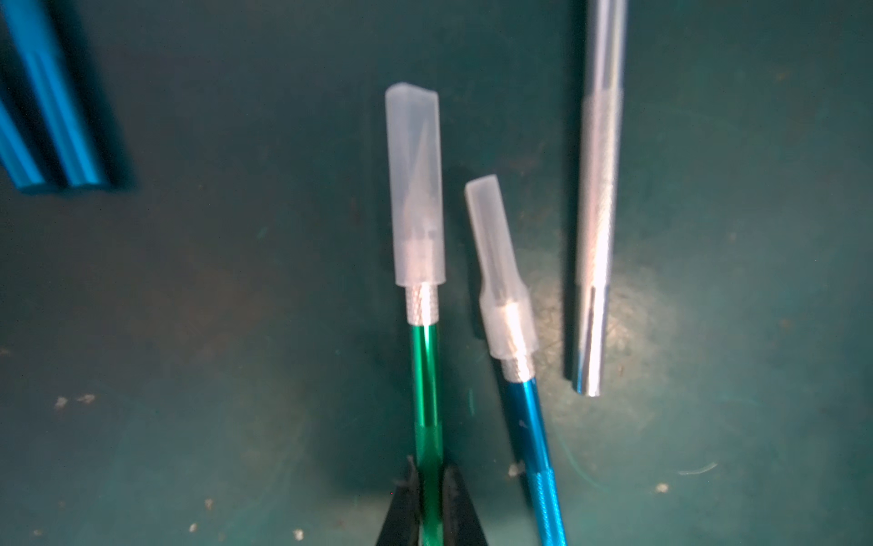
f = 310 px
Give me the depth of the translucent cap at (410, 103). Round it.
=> Roughly 7 cm.
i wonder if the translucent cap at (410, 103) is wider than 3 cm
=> Nope.
